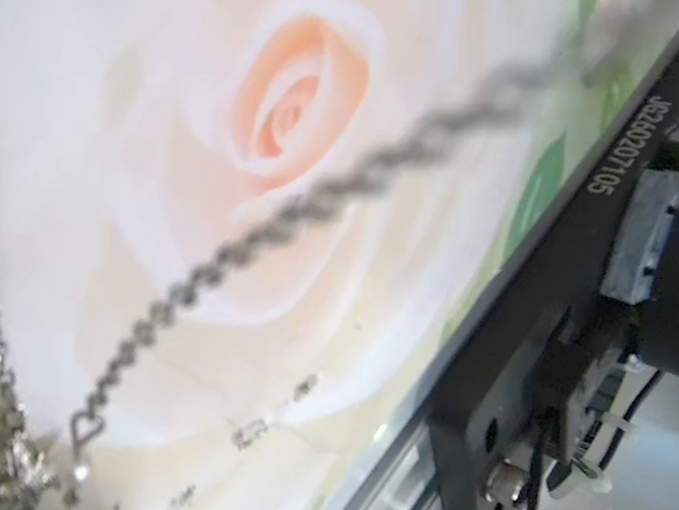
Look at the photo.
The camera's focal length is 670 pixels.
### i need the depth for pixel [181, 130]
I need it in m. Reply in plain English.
As far as I can tell, pixel [181, 130] is 0.086m from the camera.

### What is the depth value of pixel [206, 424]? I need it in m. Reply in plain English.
Measured from the camera, pixel [206, 424] is 0.108m away.

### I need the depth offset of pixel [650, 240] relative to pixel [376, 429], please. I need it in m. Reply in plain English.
Relative to the camera, pixel [650, 240] is deeper than pixel [376, 429] by 0.055m.

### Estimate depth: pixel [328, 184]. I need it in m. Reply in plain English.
Seen from the camera, pixel [328, 184] lies at a depth of 0.117m.

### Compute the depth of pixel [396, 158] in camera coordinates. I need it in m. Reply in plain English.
The depth at pixel [396, 158] is 0.133m.

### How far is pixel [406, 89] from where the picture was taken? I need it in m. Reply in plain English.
The estimated depth of pixel [406, 89] from the camera is 0.130m.

